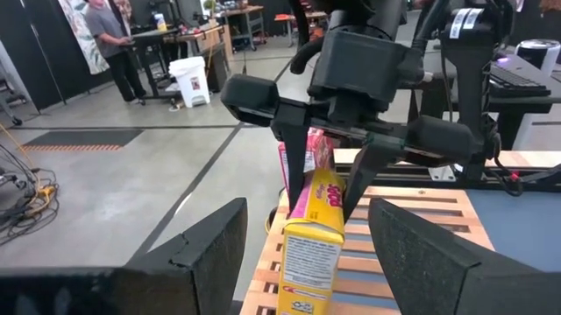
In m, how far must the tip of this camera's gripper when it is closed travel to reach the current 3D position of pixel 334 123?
0.123

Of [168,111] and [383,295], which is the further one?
[168,111]

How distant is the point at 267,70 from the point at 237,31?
5.443 feet

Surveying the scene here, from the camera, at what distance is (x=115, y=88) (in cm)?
542.2

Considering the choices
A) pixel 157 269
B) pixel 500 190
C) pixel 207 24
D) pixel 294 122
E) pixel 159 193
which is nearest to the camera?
pixel 157 269

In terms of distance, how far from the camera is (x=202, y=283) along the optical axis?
64 millimetres

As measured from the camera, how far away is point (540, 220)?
53.9 centimetres

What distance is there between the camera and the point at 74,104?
4819 mm

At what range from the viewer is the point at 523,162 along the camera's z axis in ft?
2.224

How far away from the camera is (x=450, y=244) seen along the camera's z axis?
0.224 ft

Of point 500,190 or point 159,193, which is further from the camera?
point 159,193

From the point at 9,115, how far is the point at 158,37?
101.74 inches

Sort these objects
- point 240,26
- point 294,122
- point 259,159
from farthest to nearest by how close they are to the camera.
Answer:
point 240,26, point 259,159, point 294,122

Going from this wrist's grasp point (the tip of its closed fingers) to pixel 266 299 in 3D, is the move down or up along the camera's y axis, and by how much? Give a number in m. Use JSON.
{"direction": "down", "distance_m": 0.119}

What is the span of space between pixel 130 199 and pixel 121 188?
0.223 metres

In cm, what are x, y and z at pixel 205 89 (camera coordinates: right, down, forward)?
(-109.1, -99.4, 399.1)

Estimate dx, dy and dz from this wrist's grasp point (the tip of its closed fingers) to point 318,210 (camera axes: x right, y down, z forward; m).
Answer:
(0.015, 0.016, 0.090)

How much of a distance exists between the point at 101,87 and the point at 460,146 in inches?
259.34

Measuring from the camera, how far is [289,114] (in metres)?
0.213

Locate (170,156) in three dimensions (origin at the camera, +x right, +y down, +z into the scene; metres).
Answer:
(-1.123, -0.040, 2.826)

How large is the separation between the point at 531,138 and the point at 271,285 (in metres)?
2.883

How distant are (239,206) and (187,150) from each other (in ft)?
9.735

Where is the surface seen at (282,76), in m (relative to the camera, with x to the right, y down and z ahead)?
(-0.006, -1.343, 4.551)

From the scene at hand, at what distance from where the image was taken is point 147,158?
2.847 meters

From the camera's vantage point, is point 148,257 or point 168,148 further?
point 168,148

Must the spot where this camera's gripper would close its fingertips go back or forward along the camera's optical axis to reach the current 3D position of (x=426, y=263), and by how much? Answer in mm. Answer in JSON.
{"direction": "back", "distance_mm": 39}

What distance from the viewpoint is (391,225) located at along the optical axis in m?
0.087
